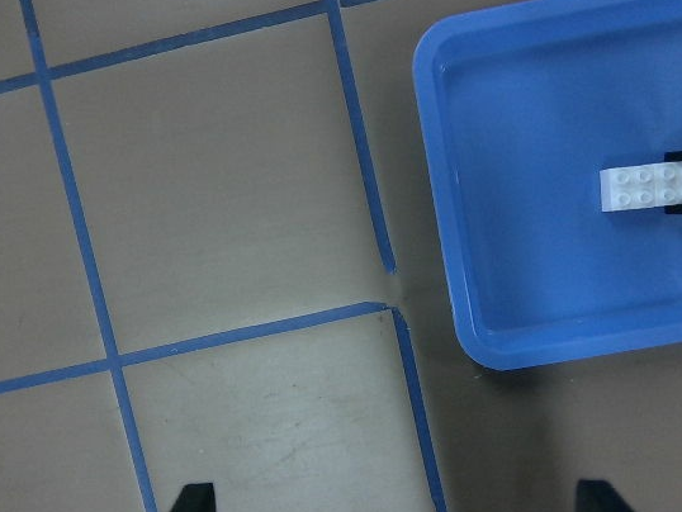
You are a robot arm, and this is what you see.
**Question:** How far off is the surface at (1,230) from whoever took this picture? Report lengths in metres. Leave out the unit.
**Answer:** 0.492

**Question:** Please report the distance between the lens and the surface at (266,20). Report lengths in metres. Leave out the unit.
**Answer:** 0.469

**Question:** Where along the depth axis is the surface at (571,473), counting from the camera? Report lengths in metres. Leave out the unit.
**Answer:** 0.470

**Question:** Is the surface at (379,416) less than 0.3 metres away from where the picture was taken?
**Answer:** nope

